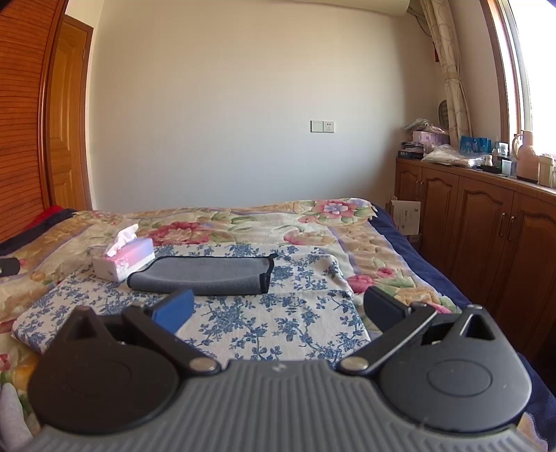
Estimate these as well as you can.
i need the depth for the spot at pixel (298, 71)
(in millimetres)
1577 millimetres.
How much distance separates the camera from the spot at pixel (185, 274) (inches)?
20.6 inches.
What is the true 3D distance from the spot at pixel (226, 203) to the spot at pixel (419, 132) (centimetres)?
147.2 centimetres.
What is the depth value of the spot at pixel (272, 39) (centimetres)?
148.9 centimetres.
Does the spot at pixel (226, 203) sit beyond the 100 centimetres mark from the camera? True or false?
True.
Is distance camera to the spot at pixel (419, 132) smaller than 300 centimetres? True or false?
True.
